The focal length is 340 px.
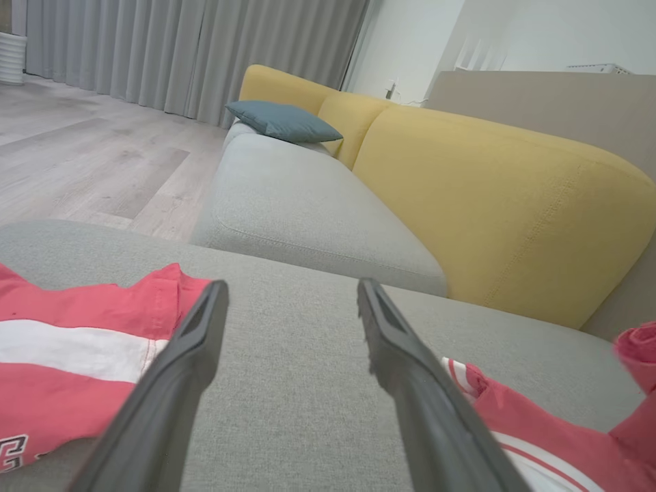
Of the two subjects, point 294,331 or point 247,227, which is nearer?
point 294,331

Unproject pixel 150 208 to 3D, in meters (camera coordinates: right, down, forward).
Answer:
(-0.727, -0.158, 1.305)

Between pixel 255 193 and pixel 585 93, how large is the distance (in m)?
0.972

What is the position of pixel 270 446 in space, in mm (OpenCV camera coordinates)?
(-38, 137, 217)

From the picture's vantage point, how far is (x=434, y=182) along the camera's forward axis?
1.005m

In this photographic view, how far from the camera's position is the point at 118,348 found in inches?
8.52

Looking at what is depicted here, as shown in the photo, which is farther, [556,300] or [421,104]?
[421,104]

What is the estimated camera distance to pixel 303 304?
0.382m

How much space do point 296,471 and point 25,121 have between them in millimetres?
2439

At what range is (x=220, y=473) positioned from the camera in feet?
0.625

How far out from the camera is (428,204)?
99.8cm

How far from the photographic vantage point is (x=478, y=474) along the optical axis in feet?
0.175

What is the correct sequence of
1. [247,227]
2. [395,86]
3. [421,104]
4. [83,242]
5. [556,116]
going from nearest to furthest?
[83,242] → [247,227] → [556,116] → [421,104] → [395,86]

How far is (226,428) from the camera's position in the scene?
0.709 ft

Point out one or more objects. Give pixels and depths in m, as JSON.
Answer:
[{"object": "blue pillow", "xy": [283, 120], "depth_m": 1.657}]

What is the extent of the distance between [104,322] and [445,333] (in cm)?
37.5

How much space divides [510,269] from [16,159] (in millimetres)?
1830

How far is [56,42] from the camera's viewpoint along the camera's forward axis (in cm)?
283.7
